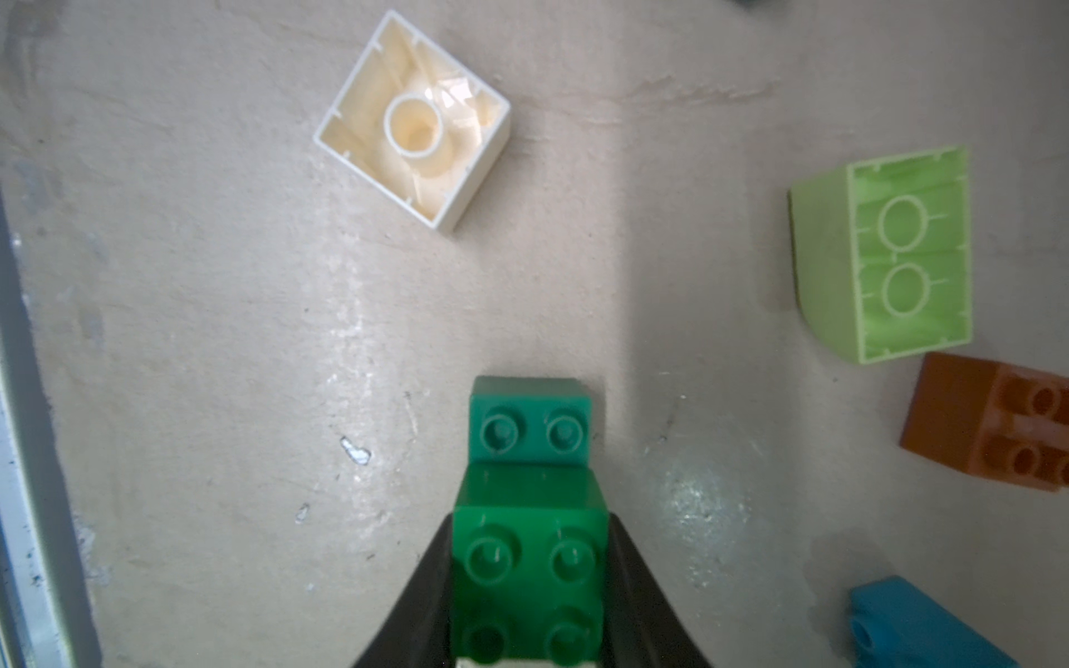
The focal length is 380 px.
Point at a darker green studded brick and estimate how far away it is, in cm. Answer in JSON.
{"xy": [529, 421], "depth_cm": 9.4}
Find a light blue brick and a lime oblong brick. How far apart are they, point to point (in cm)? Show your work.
Light blue brick: pixel (919, 630), depth ≈ 11.4 cm
Lime oblong brick: pixel (889, 255), depth ≈ 10.0 cm
Offset across the image ≈ 10.6 cm
Depth offset = 11.4 - 10.0 = 1.4 cm
Straight-line distance = √(offset across the image² + depth offset²) = √(10.6² + 1.4²) = 10.7 cm
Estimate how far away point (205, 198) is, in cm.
10.2
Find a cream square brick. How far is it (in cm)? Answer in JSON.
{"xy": [412, 124], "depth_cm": 8.9}
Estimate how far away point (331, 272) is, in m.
0.106
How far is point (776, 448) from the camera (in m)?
0.123
